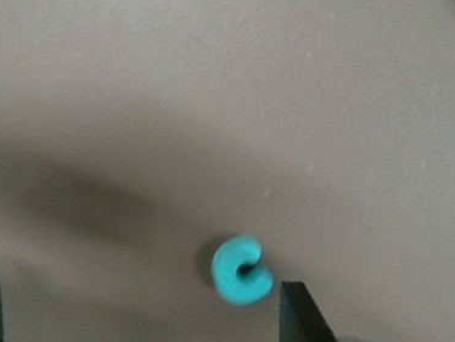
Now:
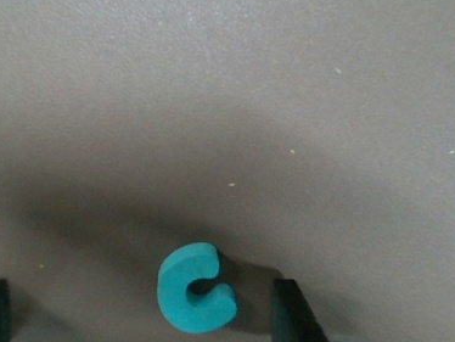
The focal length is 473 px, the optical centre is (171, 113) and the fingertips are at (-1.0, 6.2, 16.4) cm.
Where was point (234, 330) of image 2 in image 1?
[267, 300]
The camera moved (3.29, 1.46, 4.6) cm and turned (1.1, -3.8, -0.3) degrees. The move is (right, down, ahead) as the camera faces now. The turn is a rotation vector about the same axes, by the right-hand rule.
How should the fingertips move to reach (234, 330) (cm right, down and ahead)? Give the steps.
In image 1: (267, 300)
Lens distortion: small
Corrected for the turn = (267, 300) rotated by (-1.1, 3.8, 0.3) degrees = (300, 314)
Disparity in x = 300 - 234 = 66 px
Pixels from centre = 300 - 171 = 129 px
Depth = (focal length * move right - pixels from centre * move ahead) / disparity = (473 * 3.29 - 129 * 4.6) / 66 = (1556.17 - 593.4) / 66 = 962.77 / 66 = 14.6 cm
Right of the camera = (x - centre x) * depth / focal length = (234 - 171) * 14.6 / 473 = 1.9 cm
Down from the camera = (y - centre y) * depth / focal length = (330 - 113) * 14.6 / 473 = 6.7 cm
From the fingertips = (right, down, depth) - fingertips = (1.9, 6.7, 14.6) - (-1.0, 6.2, 16.4) = (2.9, 0.5, -1.8) cm
Between the fingers? maybe
